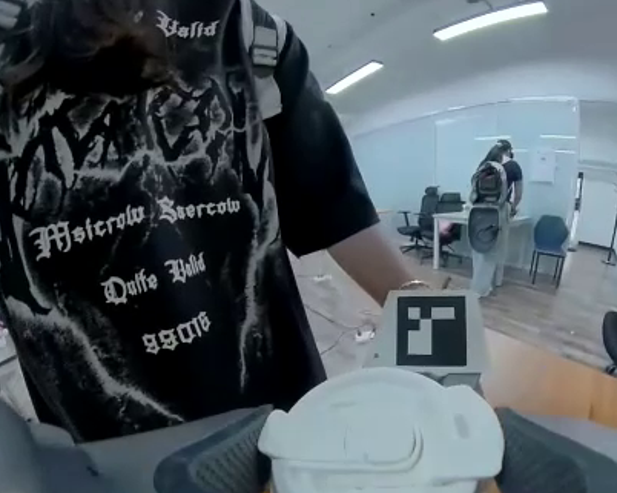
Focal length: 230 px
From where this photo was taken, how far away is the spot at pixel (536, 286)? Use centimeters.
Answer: 178.0 cm
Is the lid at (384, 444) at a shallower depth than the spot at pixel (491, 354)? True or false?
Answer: true
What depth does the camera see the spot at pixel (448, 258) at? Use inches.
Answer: 111.1 in
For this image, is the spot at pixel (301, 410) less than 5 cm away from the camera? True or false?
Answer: false
